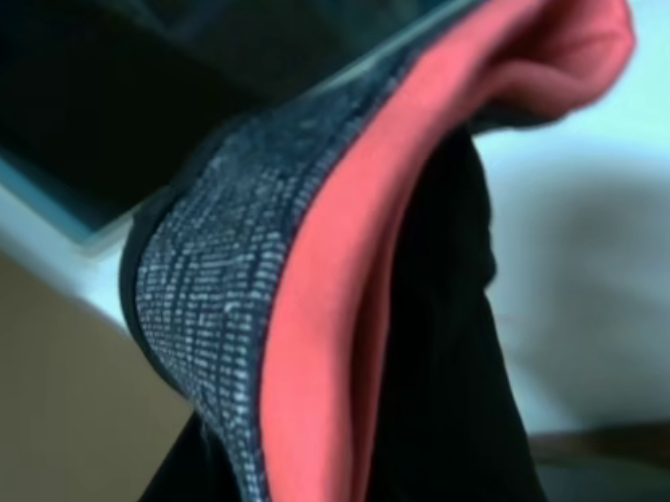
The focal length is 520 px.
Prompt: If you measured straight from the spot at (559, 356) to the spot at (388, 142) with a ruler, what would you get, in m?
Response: ~0.408 meters

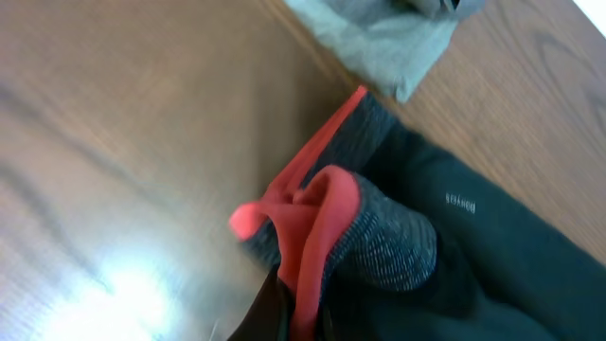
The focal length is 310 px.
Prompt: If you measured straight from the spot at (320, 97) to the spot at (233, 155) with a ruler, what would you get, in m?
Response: ~0.098 meters

